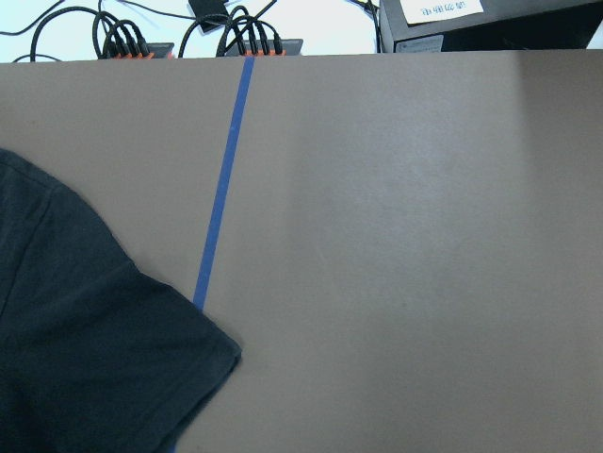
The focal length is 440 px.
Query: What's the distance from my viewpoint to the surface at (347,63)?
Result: 0.412 m
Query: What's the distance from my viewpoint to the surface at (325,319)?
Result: 0.320 m
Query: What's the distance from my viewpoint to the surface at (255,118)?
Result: 0.402 m
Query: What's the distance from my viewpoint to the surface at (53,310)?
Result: 0.353 m
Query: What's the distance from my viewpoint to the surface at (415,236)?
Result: 0.336 m
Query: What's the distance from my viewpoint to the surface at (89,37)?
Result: 0.637 m
